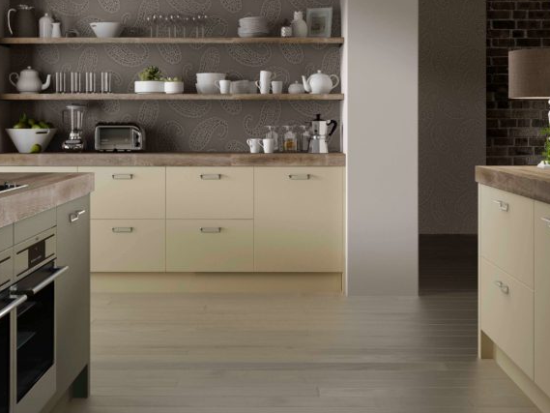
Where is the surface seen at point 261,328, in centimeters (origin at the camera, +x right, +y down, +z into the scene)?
(-7, 66, 458)

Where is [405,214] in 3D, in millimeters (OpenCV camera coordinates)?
(850, 49, 5490)

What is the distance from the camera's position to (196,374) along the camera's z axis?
12.2 ft

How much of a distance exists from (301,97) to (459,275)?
177 cm

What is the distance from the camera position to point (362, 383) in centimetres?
361

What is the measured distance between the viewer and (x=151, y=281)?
18.4 ft

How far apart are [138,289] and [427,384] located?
2554 mm

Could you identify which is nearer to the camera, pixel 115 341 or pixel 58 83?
pixel 115 341

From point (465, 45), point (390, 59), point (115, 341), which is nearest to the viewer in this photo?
point (115, 341)

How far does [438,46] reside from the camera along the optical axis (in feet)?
26.2

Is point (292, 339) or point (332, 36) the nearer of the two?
point (292, 339)

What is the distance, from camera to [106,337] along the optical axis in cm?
439

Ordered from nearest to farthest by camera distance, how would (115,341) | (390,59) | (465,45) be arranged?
(115,341) < (390,59) < (465,45)

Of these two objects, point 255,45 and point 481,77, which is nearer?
point 255,45

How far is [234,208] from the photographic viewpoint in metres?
5.54

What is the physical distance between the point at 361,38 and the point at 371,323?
188 centimetres

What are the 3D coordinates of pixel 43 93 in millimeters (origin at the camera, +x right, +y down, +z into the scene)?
(-1669, -814, 5994)

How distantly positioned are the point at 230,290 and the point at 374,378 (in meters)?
2.08

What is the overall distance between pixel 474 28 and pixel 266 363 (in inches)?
201

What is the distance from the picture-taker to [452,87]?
8018mm

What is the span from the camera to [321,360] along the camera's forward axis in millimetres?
3968

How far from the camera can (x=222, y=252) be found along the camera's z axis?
5565 millimetres

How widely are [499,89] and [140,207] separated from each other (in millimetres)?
4355
